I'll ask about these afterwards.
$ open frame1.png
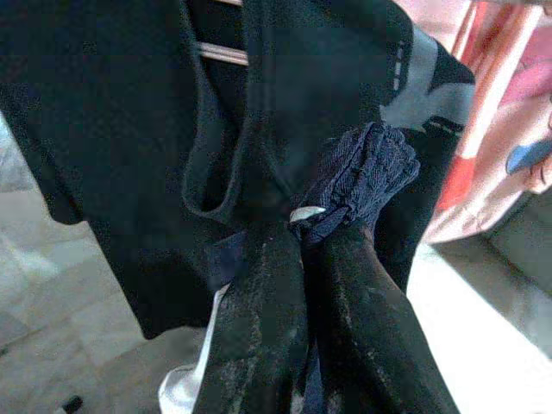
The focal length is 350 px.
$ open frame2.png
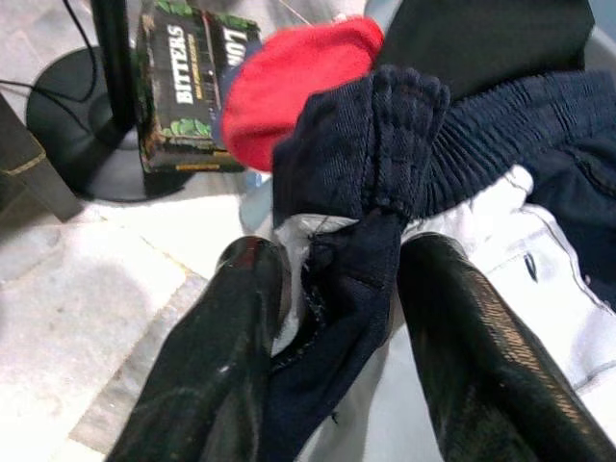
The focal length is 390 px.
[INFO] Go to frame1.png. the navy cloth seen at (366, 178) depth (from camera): 9 centimeters
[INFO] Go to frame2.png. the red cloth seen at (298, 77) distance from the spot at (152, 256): 57 centimeters
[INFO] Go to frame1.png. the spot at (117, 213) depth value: 37 centimeters
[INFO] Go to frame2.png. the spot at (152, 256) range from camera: 68 centimeters
